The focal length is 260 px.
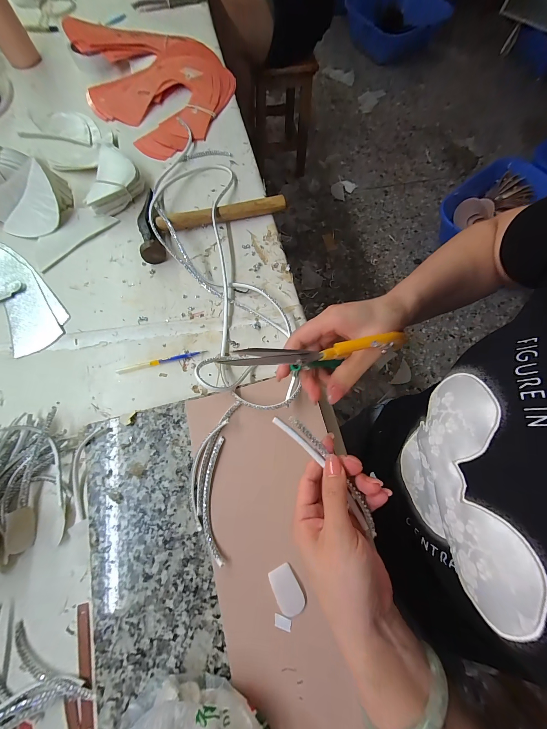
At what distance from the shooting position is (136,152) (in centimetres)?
49.4

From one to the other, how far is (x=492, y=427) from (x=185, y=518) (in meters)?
0.293

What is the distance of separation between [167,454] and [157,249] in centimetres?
29.7

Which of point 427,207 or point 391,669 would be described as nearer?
point 391,669

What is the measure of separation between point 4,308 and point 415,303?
1.798 feet

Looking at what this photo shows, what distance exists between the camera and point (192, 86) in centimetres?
53.7

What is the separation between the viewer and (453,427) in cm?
20.0

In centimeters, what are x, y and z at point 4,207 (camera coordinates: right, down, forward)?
(-42.5, -24.7, 41.8)

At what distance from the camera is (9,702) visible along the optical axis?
251 mm

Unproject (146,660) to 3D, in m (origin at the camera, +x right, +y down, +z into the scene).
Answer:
(-0.119, 0.278, 0.249)

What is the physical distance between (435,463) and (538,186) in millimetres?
1962

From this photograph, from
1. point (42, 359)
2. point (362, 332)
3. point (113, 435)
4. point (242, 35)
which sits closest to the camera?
point (362, 332)

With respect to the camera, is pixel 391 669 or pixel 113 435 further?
pixel 113 435

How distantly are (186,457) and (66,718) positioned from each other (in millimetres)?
257

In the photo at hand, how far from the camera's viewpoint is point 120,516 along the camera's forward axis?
11.23 inches

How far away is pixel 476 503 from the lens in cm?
17.5

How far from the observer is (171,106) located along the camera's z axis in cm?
53.3

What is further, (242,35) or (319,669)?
(242,35)

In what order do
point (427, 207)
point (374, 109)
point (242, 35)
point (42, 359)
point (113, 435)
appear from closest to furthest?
point (113, 435) → point (42, 359) → point (242, 35) → point (427, 207) → point (374, 109)

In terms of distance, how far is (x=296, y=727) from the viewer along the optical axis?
0.232 meters

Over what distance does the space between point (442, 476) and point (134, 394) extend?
350 mm

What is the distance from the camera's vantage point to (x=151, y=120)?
1.713 ft

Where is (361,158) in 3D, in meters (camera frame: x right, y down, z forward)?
(0.516, -1.203, 1.545)
